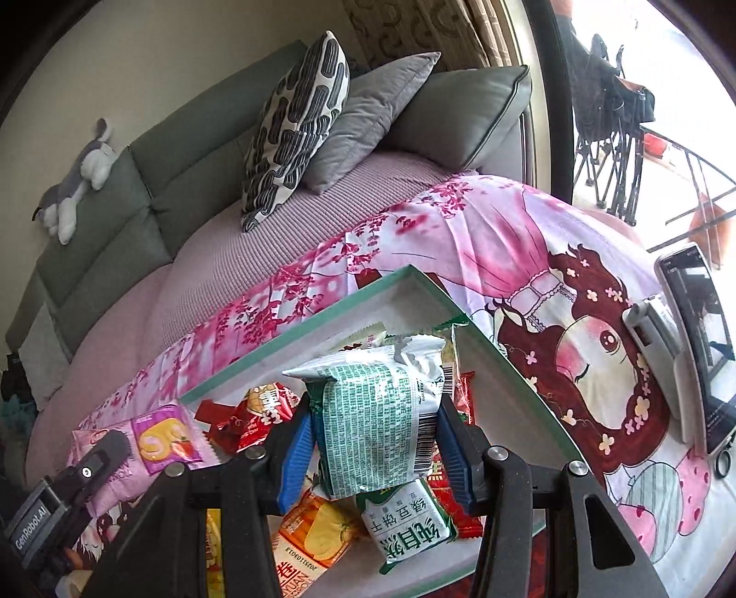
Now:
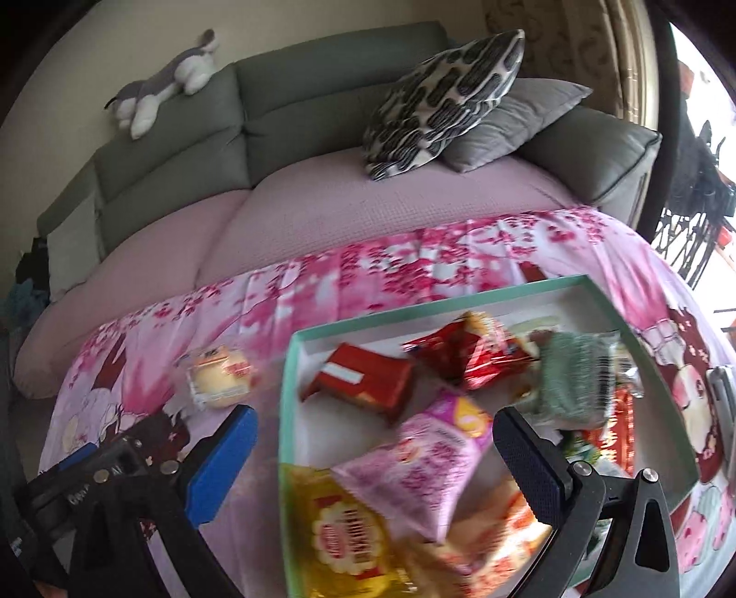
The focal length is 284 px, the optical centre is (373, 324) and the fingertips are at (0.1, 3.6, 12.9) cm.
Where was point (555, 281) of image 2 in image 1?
[377, 283]
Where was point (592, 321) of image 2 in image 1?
[427, 312]
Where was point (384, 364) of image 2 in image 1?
[223, 413]
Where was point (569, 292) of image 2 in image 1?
[398, 289]
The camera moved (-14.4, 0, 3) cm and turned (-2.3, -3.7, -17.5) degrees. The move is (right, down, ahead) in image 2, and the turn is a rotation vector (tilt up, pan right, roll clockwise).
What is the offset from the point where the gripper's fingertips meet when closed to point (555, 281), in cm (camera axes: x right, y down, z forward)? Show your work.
Same point in image 1: (377, 283)
Lens distortion: too large to triangulate
Depth ≈ 22.5 cm
Right of the camera ≈ 17.2 cm
Down from the camera ≈ -4.1 cm
Offset = (right, down, depth) - fingertips = (17.2, -4.1, 22.5) - (0.1, 3.6, 12.9) = (17.1, -7.7, 9.6) cm
Between the fingers? no
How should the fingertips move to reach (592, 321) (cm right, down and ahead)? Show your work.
Same point in image 1: (427, 312)
Lens distortion: too large to triangulate
Depth ≈ 21.0 cm
Right of the camera ≈ 20.9 cm
Down from the camera ≈ -0.3 cm
Offset = (right, down, depth) - fingertips = (20.9, -0.3, 21.0) - (0.1, 3.6, 12.9) = (20.8, -3.9, 8.1) cm
Between the fingers? no
